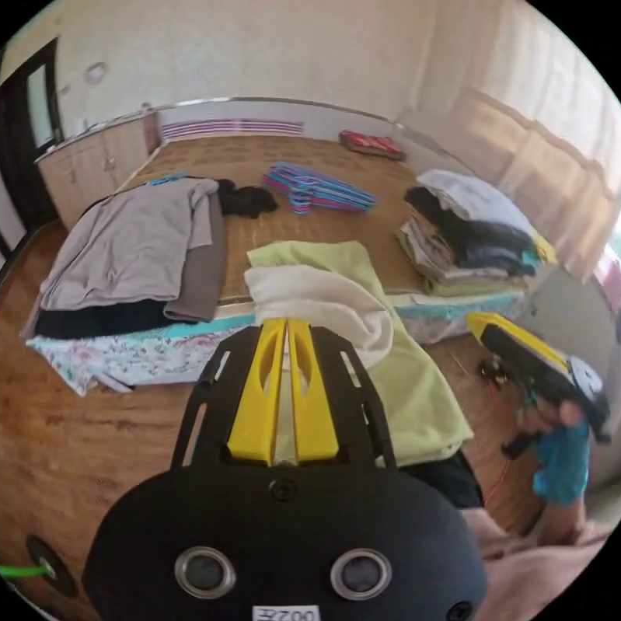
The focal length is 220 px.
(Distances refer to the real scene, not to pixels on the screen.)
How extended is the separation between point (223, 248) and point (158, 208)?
354 millimetres

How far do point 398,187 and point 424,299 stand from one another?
1.039m

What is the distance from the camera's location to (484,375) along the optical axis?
1193 mm

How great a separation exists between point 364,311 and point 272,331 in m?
0.354

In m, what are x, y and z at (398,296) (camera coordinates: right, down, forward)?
(0.258, -0.042, 0.620)

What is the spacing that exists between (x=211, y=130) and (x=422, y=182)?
76.91 inches

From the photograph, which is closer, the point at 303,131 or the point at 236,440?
the point at 236,440

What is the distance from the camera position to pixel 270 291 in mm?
466

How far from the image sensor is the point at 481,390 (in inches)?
44.49

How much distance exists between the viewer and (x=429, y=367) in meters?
0.364

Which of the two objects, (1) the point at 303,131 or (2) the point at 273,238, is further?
(1) the point at 303,131

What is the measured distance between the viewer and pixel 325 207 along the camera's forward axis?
0.874 metres

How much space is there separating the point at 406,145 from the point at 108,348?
8.847 ft

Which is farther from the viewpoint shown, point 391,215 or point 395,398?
point 391,215

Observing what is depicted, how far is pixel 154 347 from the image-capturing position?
465 mm

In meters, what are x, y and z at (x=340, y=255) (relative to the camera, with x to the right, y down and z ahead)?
(0.086, -0.154, 0.605)

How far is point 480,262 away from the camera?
1.746 ft

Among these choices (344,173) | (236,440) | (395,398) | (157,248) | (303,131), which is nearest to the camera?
(236,440)

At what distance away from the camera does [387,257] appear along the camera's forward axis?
72.9 cm

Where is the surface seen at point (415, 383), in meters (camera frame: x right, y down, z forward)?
(0.181, 0.122, 0.341)

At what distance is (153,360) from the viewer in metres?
0.520

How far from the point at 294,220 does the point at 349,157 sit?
1.284 meters

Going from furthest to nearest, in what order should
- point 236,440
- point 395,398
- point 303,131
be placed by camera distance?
point 303,131 → point 395,398 → point 236,440
